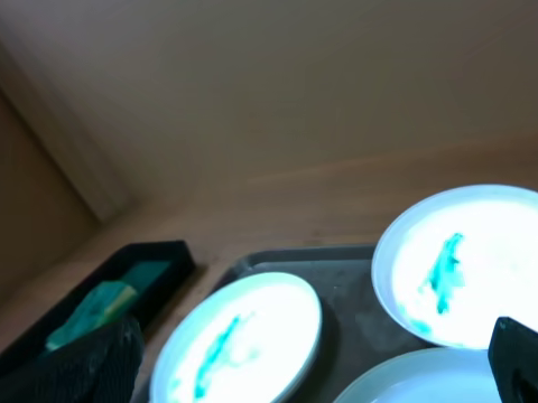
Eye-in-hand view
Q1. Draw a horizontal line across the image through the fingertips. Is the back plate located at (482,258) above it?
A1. Yes.

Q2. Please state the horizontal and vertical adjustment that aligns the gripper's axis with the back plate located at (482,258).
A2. Right 6.0in, then down 4.7in.

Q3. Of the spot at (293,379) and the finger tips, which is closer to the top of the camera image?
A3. The finger tips.

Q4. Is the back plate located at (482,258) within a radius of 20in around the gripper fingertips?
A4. Yes.

